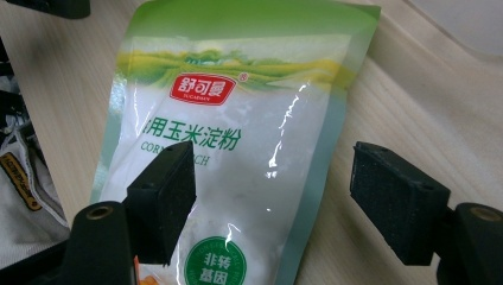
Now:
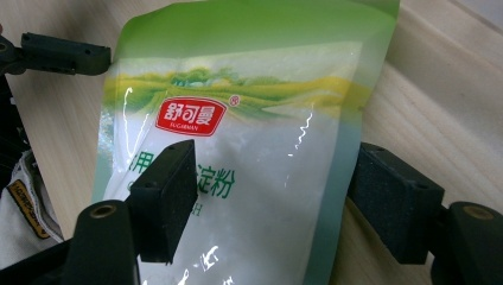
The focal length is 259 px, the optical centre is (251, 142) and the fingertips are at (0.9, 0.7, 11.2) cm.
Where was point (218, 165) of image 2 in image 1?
[226, 126]
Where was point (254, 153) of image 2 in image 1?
[259, 116]
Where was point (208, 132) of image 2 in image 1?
[218, 102]
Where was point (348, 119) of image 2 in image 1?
[336, 94]
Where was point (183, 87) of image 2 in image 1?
[196, 65]
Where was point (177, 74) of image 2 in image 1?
[190, 53]
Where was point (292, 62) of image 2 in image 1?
[293, 47]
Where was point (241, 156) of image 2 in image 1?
[247, 118]
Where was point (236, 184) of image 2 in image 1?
[242, 139]
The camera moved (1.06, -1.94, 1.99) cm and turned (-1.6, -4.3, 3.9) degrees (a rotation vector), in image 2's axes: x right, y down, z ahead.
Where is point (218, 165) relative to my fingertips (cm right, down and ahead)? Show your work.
Same point in image 1: (226, 126)
Lens distortion: small
With the camera's turn undone = (226, 126) rotated by (1.6, 4.3, -3.9) degrees = (244, 120)
Disparity in y = 120 − 165 = -45 px
Pixels from centre = 120 − 142 = -22 px
Depth = (focal length × move down − pixels from centre × move ahead) ÷ disparity = (259 × (-1.94) − (-22) × 1.99) ÷ (-45) = (-502.46 − (-43.78)) ÷ (-45) = -458.68 ÷ (-45) = 10.2 cm
Right of the camera = (x − centre x) × depth ÷ focal length = (218 − 251) × 10.2 ÷ 259 = -1.3 cm
Down from the camera = (y − centre y) × depth ÷ focal length = (165 − 142) × 10.2 ÷ 259 = 0.9 cm
Offset = (right, down, depth) − fingertips = (-1.3, 0.9, 10.2) − (0.9, 0.7, 11.2) = (-2.2, 0.2, -1.0) cm
Would the fingertips close on that exact spot? maybe
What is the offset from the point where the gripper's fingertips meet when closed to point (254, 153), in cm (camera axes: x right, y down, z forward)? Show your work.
Same point in image 1: (259, 116)
Lens distortion: small
With the camera's turn undone = (259, 116) rotated by (1.6, 4.3, -3.9) degrees = (277, 107)
Disparity in y = 107 − 153 = -46 px
Pixels from centre = 107 − 142 = -35 px
Depth = (focal length × move down − pixels from centre × move ahead) ÷ disparity = (259 × (-1.94) − (-35) × 1.99) ÷ (-46) = (-502.46 − (-69.65)) ÷ (-46) = -432.81 ÷ (-46) = 9.4 cm
Right of the camera = (x − centre x) × depth ÷ focal length = (254 − 251) × 9.4 ÷ 259 = 0.1 cm
Down from the camera = (y − centre y) × depth ÷ focal length = (153 − 142) × 9.4 ÷ 259 = 0.4 cm
Offset = (right, down, depth) − fingertips = (0.1, 0.4, 9.4) − (0.9, 0.7, 11.2) = (-0.8, -0.3, -1.8) cm
Would the fingertips close on that exact spot? yes
